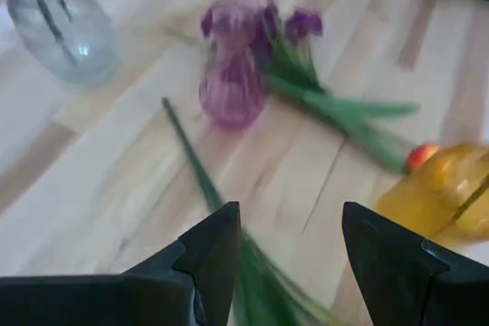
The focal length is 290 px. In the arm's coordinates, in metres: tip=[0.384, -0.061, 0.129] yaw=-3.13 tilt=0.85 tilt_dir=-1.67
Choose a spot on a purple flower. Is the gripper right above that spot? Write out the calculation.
Purple flower: pixel (304, 22)
Where the gripper would land: (255, 273)
Error right in the picture ≈ 0.050 m
Error up in the picture ≈ 0.274 m
Picture right, in the arm's axes = (cos(yaw), sin(yaw)) = (cos(-3.13), sin(-3.13)) = (-1.000, -0.012)
Picture up, in the arm's axes = (-sin(yaw), cos(yaw)) = (0.012, -1.000)
Move = error right × picture right + error up × picture up = 0.050 × (-1.000, -0.012) + 0.274 × (0.012, -1.000) = (-0.047, -0.275) m
New position = tip + move = (0.384, -0.061) + (-0.047, -0.275) = (0.337, -0.336) m
Distance to move = √((-0.047)² + (-0.275)²) = 0.279 m
Lined up (within 0.02 m)? 0.279 ≥ 0.02, so no
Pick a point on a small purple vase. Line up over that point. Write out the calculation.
Small purple vase: pixel (232, 91)
Where the gripper would land: (255, 273)
Error right in the picture ≈ -0.027 m
Error up in the picture ≈ 0.131 m
Picture right, in the arm's axes = (cos(yaw), sin(yaw)) = (cos(-3.13), sin(-3.13)) = (-1.000, -0.012)
Picture up, in the arm's axes = (-sin(yaw), cos(yaw)) = (0.012, -1.000)
Move = error right × picture right + error up × picture up = -0.027 × (-1.000, -0.012) + 0.131 × (0.012, -1.000) = (0.029, -0.131) m
New position = tip + move = (0.384, -0.061) + (0.029, -0.131) = (0.413, -0.192) m
Distance to move = √(0.029² + (-0.131)²) = 0.134 m
Lined up before moving (within 0.02 m)? 0.134 ≥ 0.02, so no
